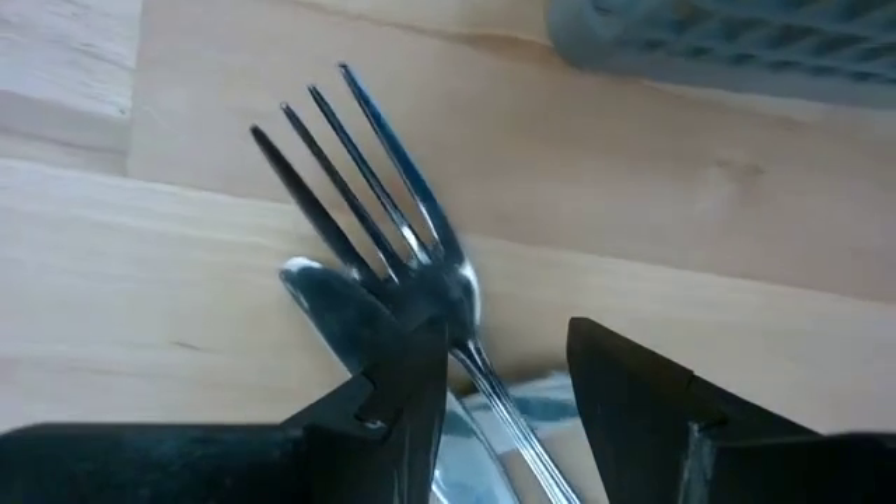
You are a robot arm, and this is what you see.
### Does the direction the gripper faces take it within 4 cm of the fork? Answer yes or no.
yes

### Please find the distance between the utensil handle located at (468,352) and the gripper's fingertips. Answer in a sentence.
The distance separating the utensil handle located at (468,352) from the fingertips is 1.3 cm.

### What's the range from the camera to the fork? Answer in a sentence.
In this image, the depth of the fork is roughly 11.7 cm.

